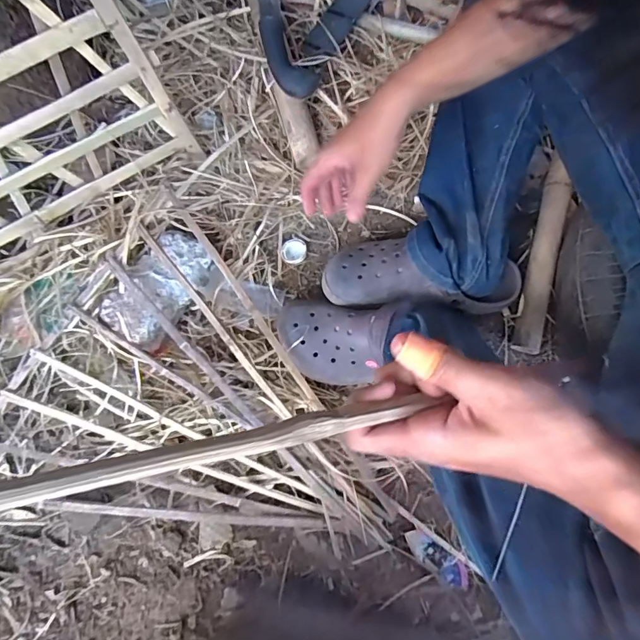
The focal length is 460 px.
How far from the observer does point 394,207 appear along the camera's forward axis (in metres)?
0.721

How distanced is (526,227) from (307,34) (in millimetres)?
501

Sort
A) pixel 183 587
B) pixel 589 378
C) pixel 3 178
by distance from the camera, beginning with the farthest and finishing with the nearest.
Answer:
pixel 183 587 → pixel 3 178 → pixel 589 378

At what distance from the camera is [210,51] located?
27.35 inches

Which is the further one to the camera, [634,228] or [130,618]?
[130,618]

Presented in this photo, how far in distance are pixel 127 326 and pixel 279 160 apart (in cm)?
33.3

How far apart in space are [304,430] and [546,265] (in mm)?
570

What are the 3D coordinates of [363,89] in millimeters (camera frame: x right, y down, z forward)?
(72, -385, 720)

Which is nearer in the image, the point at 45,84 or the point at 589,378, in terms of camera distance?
the point at 589,378

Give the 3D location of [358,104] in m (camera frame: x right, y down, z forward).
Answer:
(0.065, -0.365, 0.733)

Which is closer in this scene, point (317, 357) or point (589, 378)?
point (589, 378)

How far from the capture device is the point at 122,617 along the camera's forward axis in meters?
0.626

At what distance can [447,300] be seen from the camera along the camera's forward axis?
62.4cm

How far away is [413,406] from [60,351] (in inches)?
22.16

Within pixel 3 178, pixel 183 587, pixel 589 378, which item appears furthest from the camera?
pixel 183 587

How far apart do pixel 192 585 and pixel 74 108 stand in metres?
0.614

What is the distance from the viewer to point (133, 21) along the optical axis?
698mm

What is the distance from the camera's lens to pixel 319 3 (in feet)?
2.460

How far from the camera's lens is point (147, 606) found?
2.054 ft

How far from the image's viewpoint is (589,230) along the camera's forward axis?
0.565m

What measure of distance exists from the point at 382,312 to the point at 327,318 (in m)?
0.076

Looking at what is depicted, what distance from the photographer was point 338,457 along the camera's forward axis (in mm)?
635

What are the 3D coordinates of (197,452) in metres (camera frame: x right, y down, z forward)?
(-0.054, 0.057, 0.212)
